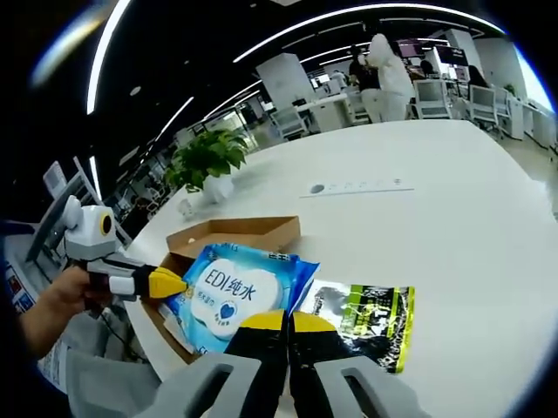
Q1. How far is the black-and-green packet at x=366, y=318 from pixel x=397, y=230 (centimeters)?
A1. 16.3

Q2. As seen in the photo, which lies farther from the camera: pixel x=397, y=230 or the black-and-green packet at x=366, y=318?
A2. pixel x=397, y=230

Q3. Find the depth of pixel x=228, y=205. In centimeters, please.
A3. 67.2

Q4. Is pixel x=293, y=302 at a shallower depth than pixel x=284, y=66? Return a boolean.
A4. true

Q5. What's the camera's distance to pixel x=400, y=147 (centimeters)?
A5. 48.5

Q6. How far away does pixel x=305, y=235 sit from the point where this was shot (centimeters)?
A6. 37.6

